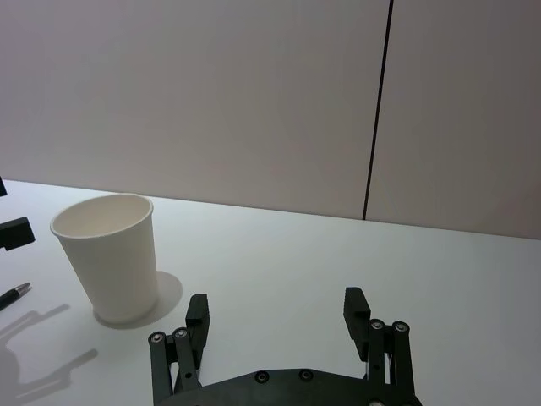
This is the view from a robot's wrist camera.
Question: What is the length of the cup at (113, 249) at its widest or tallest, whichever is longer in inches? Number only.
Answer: 5

